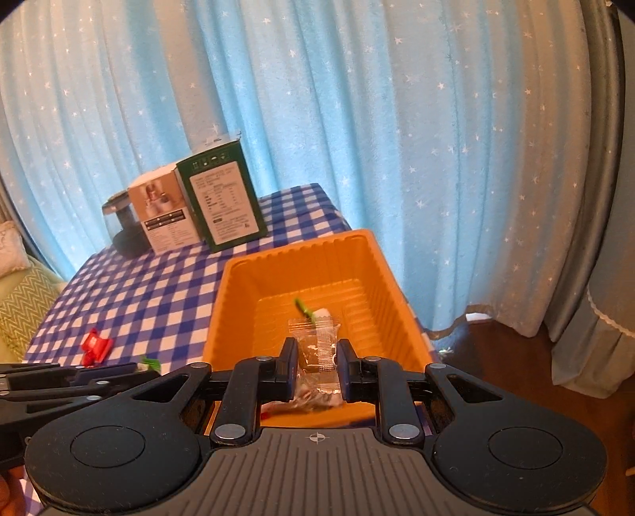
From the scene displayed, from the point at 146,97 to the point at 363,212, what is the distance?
31.51 inches

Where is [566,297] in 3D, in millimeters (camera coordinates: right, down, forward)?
(985, 89, 860)

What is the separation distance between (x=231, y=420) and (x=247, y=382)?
19 mm

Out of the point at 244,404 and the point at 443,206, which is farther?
the point at 443,206

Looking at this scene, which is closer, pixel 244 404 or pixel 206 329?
pixel 244 404

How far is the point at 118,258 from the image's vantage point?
699 millimetres

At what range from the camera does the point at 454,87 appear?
608 millimetres

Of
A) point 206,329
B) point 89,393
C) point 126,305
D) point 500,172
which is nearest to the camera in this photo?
point 89,393

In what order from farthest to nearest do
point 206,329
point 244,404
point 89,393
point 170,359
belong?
point 206,329 > point 170,359 > point 89,393 > point 244,404

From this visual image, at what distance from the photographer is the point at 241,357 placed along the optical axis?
33.3 centimetres

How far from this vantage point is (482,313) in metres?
1.19

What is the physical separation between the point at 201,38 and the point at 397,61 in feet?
1.72

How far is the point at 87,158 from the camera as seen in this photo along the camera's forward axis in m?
0.81

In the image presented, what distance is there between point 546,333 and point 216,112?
153.5cm

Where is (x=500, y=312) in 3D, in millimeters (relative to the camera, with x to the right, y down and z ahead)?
(809, 164, 1122)

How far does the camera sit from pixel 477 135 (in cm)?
69.8

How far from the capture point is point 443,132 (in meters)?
0.69

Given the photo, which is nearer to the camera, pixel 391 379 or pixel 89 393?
pixel 391 379

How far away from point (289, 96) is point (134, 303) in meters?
0.61

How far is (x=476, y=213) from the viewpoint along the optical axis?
85.5cm

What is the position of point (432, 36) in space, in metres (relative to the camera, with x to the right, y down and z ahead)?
(0.294, -0.605, 0.529)

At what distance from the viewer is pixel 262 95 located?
66.9 centimetres

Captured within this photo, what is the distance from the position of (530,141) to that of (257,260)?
2.937ft
